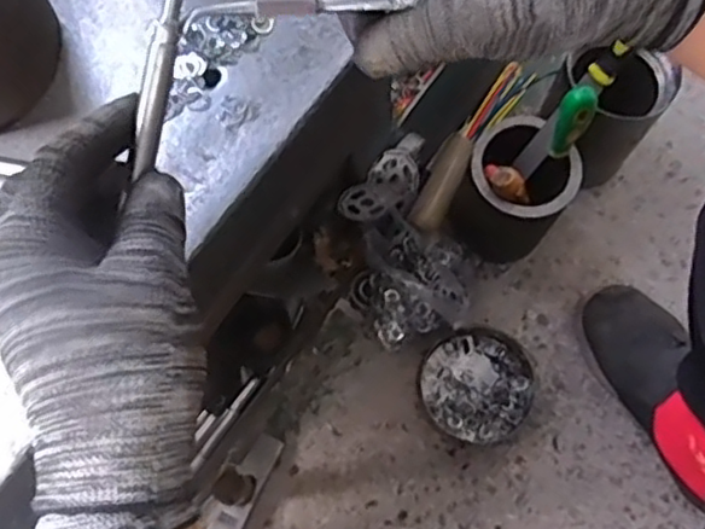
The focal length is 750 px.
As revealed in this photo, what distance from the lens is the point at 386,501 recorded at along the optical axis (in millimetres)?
809

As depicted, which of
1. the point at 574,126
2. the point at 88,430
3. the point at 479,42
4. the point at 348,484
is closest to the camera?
the point at 88,430

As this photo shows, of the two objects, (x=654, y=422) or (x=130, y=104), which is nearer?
(x=130, y=104)

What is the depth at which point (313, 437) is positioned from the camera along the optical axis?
82.8 centimetres

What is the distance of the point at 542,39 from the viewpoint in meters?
0.30

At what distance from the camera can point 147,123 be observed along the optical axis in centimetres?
31.5

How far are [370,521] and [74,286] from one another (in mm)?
608

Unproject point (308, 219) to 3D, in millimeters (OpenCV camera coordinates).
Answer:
(-44, -45, 746)

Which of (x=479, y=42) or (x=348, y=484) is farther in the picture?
(x=348, y=484)

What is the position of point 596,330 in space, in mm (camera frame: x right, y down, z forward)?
(271, 73, 835)

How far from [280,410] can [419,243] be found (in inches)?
9.47

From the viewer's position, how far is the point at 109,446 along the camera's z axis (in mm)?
258

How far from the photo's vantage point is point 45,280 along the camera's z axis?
0.27 meters

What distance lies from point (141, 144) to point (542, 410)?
2.091 feet

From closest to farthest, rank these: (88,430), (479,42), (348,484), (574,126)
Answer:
(88,430) < (479,42) < (574,126) < (348,484)

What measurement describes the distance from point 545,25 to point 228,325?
1.722ft

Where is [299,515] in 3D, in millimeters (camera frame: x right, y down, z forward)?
(-56, 266, 801)

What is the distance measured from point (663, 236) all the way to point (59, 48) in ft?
2.34

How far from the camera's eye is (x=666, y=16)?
12.09 inches

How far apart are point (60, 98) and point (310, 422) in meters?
0.48

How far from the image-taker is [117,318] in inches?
10.45

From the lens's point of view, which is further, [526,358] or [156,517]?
[526,358]

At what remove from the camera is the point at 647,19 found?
0.31m
